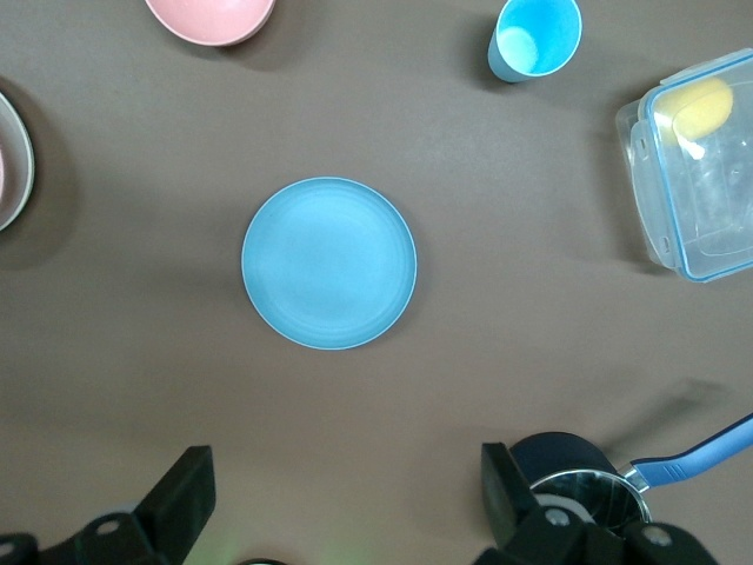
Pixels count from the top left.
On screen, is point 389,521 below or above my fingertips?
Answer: In the photo, point 389,521 is below the fingertips.
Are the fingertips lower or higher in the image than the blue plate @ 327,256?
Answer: The fingertips are lower in the image.
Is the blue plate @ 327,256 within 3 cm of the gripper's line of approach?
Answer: No.
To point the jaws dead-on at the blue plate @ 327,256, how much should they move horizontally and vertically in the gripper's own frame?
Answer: Shift 46 mm left and 49 mm up.
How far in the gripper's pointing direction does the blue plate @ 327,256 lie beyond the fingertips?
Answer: It's 381 mm.
